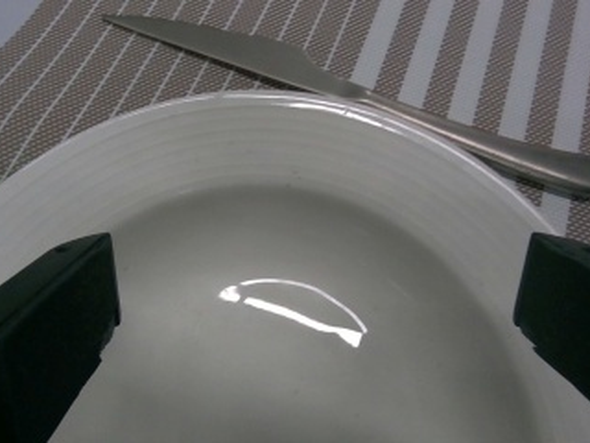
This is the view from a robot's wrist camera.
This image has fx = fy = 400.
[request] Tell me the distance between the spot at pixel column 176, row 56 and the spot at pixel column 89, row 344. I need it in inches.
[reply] 5.7 inches
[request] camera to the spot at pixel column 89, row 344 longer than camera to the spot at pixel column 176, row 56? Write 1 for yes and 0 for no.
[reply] 0
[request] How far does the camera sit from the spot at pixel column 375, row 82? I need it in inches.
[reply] 7.1 inches
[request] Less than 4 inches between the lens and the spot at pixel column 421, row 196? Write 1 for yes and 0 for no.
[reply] 0
